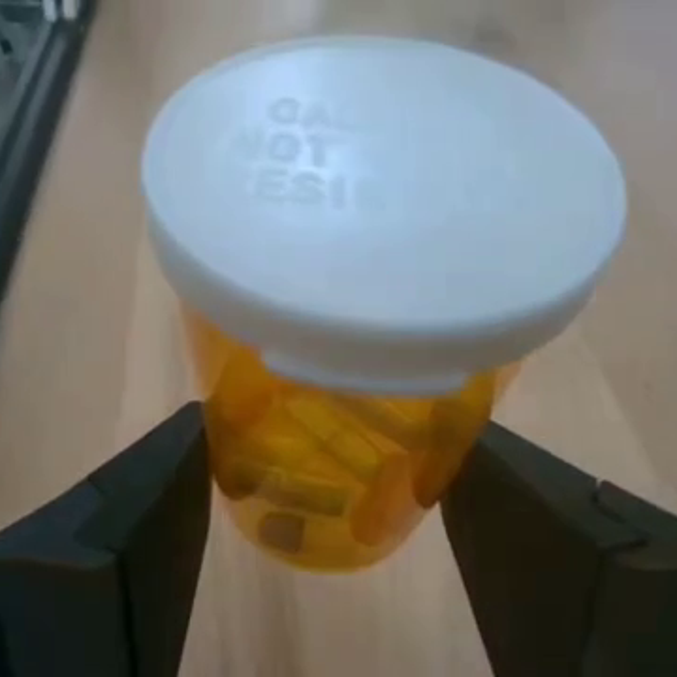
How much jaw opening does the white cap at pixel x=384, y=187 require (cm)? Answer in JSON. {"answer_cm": 4.0}
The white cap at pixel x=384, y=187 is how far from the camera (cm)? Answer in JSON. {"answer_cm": 5.2}
